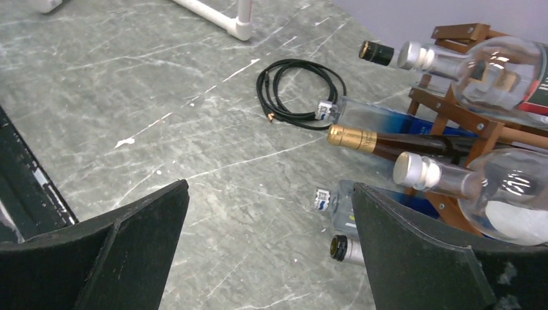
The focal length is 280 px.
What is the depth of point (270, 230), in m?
0.46
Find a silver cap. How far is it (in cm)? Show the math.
Location: (408, 166)
Edges: (405, 185), (411, 153)
Apparent size = sqrt((411 - 405)**2 + (185 - 153)**2) = 33 px
Real size ~ 3.1 cm
Depth = focal length * real size / apparent size = 280 * 3.1 / 33 = 26.3 cm
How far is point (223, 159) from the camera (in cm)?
49.4
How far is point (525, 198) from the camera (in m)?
0.25
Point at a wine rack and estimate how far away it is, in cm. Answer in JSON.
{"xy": [457, 37], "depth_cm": 40.2}
